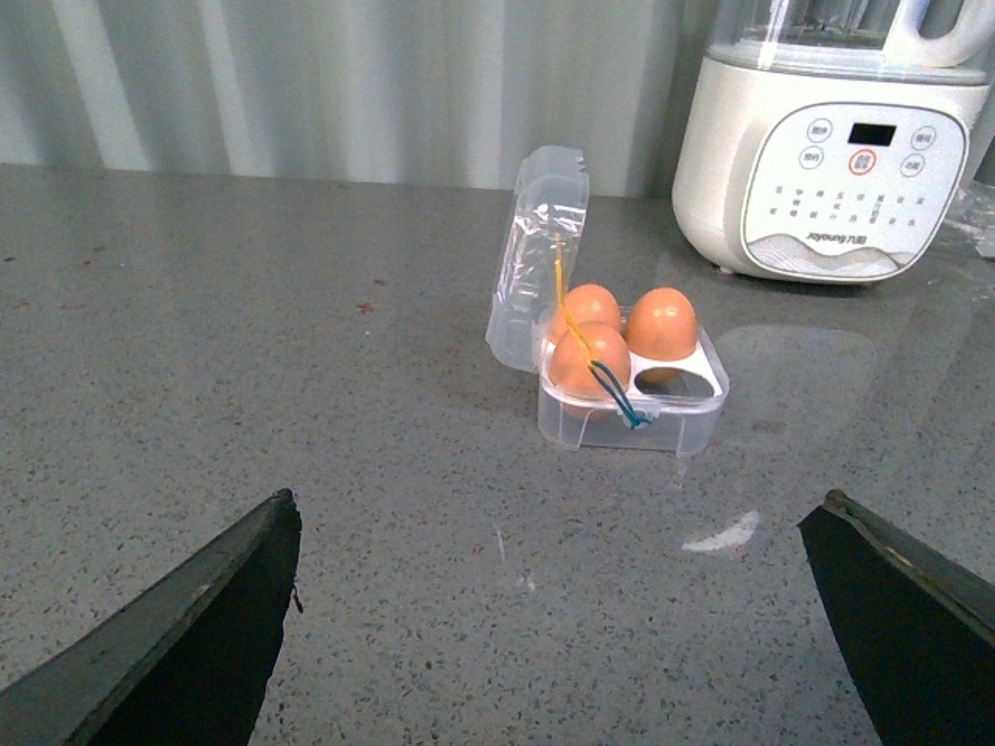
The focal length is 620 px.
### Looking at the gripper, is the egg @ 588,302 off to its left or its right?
right

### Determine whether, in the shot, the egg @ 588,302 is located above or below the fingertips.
above

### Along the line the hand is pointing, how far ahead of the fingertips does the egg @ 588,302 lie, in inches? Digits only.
9.8

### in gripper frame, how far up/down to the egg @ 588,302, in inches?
down by 2.6

